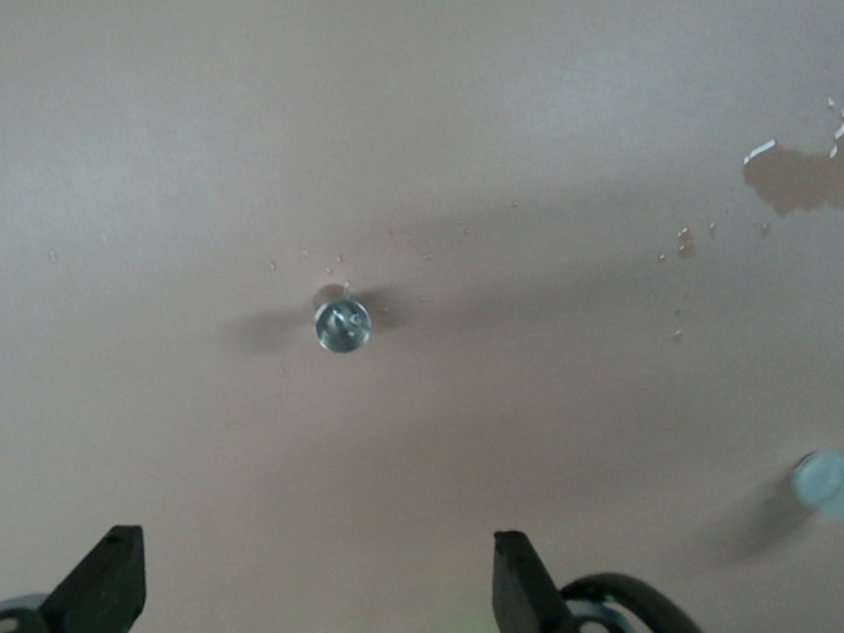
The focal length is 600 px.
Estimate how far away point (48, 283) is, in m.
0.590
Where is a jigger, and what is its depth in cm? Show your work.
Location: (342, 324)
Edge pixels: (314, 320), (368, 316)
Size in pixels = sqrt((368 - 314)^2 + (320 - 316)^2) = 54 px
Actual size ≈ 4.6 cm
Distance = focal length * actual size / size in pixels = 600 * 4.6 / 54 = 51.1 cm
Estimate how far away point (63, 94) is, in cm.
55.3
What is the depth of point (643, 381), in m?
0.680
